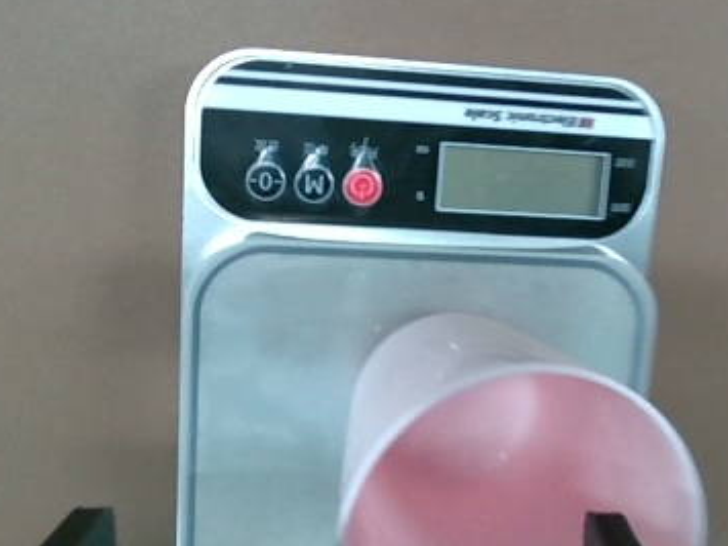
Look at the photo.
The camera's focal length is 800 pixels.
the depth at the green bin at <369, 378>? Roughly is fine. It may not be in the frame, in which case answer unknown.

unknown

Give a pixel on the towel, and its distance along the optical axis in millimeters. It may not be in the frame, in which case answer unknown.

unknown

Give me the direct distance from point <562, 111> to the cup at <513, 518>. Roughly is fine. It may not be in the frame, in which case answer unknown.

123 millimeters.

